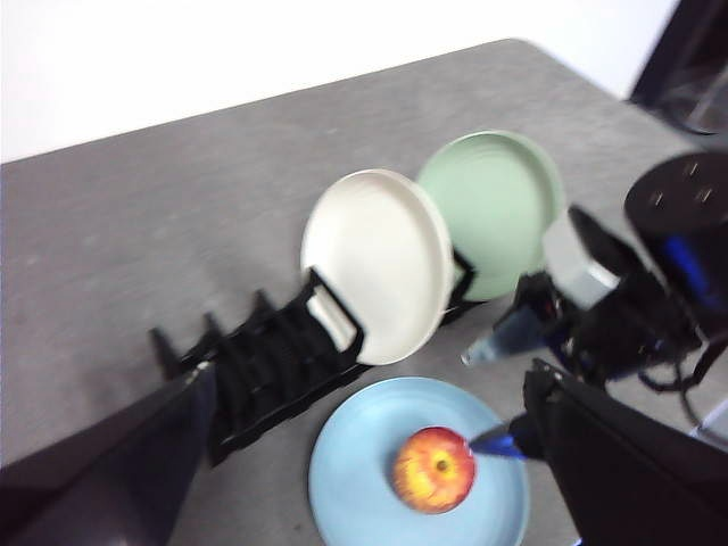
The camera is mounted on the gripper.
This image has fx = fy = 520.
Input: Which way do you shift the gripper sideways to narrow the gap between it and the apple?
Output: right
Input: In the image, going from the cream plate at pixel (375, 262) to the apple, is the direction up or down?
Output: down
